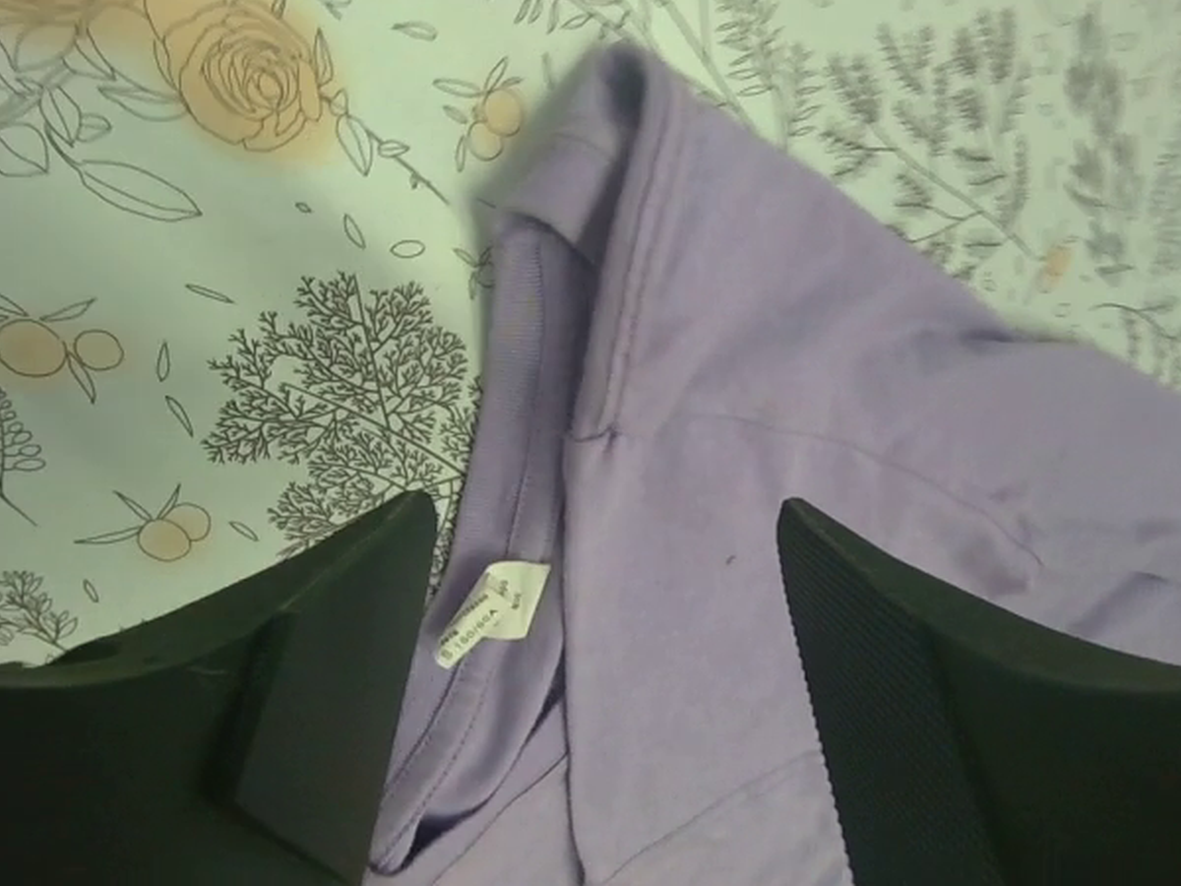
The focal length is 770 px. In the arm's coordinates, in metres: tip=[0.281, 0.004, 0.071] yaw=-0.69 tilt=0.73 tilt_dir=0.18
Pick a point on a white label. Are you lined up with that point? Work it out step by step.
White label: at (493, 611)
Spot straight below the gripper: (492, 427)
Error right in the picture ≈ -0.003 m
Error up in the picture ≈ -0.053 m
Picture right, in the arm's axes = (cos(yaw), sin(yaw)) = (cos(-0.69), sin(-0.69)) = (0.771, -0.637)
Picture up, in the arm's axes = (-sin(yaw), cos(yaw)) = (0.637, 0.771)
Move = error right × picture right + error up × picture up = -0.003 × (0.771, -0.637) + (-0.053) × (0.637, 0.771) = (-0.036, -0.039) m
New position = tip + move = (0.281, 0.004) + (-0.036, -0.039) = (0.245, -0.035) m
Distance to move = √((-0.036)² + (-0.039)²) = 0.053 m
Lined up (within 0.02 m)? 0.053 ≥ 0.02, so no
